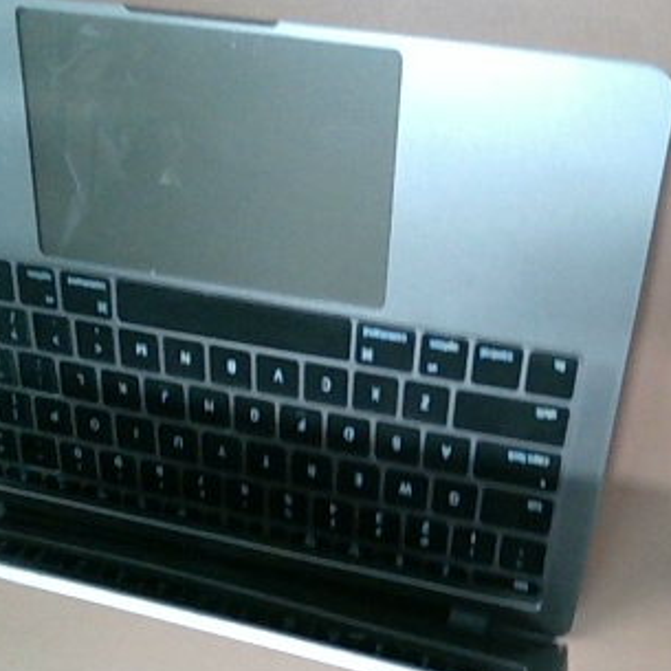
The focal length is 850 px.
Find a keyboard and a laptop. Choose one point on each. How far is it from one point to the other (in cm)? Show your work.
Keyboard: pixel (342, 441), depth ≈ 32.0 cm
Laptop: pixel (258, 304), depth ≈ 30.5 cm
Difference across the image ≈ 5.7 cm
Depth difference = 32.0 - 30.5 = 1.5 cm
Total distance = sqrt(difference across the image^2 + depth difference^2) = sqrt(5.7^2 + 1.5^2) = 5.9 cm
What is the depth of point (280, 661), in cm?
38.4
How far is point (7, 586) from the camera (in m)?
0.41
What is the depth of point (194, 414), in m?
0.33
